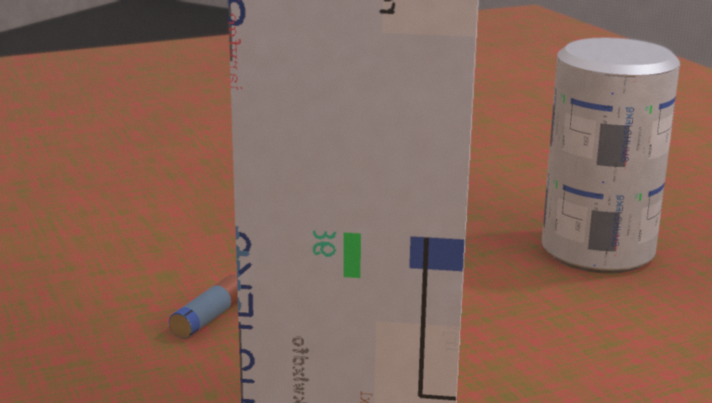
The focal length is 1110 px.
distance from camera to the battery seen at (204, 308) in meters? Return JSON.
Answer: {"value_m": 0.562}
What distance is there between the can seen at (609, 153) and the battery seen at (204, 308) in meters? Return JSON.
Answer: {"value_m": 0.231}
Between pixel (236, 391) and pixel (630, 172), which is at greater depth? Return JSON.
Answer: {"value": "pixel (630, 172)"}
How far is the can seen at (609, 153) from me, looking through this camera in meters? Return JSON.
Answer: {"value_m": 0.600}
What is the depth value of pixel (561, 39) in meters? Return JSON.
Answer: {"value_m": 1.127}
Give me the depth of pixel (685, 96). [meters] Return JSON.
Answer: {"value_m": 0.952}
